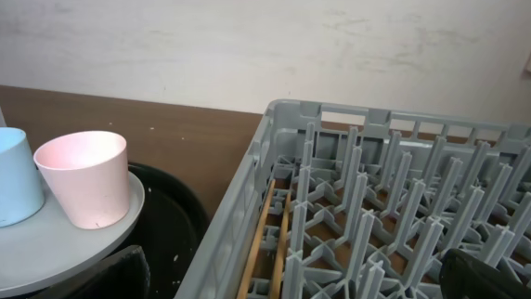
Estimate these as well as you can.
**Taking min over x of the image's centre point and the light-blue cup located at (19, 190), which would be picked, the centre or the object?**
the object

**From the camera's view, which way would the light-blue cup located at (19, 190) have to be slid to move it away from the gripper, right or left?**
left

